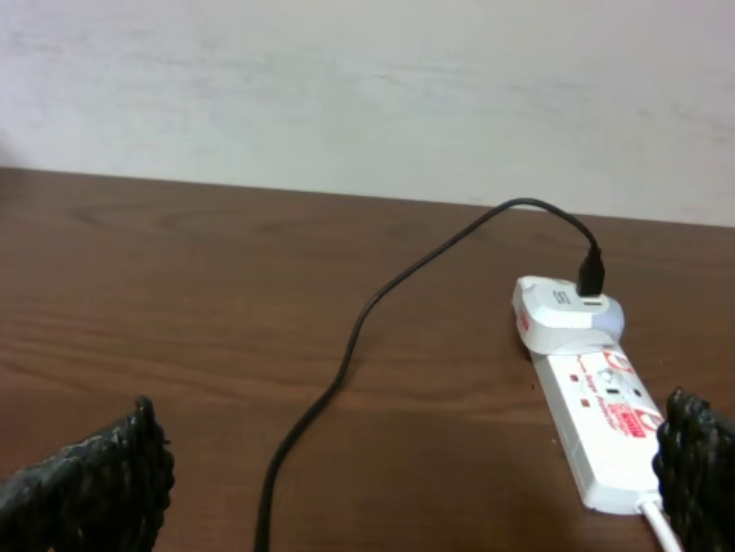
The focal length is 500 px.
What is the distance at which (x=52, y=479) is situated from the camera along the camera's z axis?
74 mm

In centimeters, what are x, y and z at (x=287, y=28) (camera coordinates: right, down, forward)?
(-8.5, -26.4, 53.4)

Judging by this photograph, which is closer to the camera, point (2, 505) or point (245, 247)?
point (2, 505)

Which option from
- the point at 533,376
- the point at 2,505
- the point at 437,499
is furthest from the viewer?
the point at 533,376

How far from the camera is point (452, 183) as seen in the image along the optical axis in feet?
2.004

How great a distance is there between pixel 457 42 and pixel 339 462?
1.463 feet

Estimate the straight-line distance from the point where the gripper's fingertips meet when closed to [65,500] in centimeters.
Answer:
5.4

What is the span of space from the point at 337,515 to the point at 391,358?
0.132 meters

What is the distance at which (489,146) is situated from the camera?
584mm

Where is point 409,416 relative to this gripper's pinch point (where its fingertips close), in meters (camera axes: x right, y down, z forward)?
(0.021, 0.058, 0.233)

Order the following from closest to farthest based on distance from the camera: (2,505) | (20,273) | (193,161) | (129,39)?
(2,505) < (20,273) < (129,39) < (193,161)

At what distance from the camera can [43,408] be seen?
1.073 ft

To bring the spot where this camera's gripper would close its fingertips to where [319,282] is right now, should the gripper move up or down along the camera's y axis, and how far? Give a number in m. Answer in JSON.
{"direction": "up", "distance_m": 0.028}

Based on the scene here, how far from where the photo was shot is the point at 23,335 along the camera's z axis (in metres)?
0.388

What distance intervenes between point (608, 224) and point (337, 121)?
35.3cm

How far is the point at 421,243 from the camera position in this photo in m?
0.536

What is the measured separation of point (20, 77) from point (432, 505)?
2.061 feet

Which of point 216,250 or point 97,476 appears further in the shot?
point 216,250

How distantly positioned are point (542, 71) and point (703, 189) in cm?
26.3

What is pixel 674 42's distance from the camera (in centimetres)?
51.1

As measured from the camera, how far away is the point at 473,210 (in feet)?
2.014

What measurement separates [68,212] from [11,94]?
0.522 ft

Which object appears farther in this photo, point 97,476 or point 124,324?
point 124,324

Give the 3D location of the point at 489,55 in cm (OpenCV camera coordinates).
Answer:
(13.4, -24.1, 53.4)

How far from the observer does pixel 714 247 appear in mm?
552

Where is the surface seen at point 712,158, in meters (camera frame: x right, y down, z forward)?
(0.421, -0.143, 0.571)

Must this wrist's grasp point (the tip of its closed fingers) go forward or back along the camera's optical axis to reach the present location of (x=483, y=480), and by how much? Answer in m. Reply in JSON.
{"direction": "forward", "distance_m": 0.191}
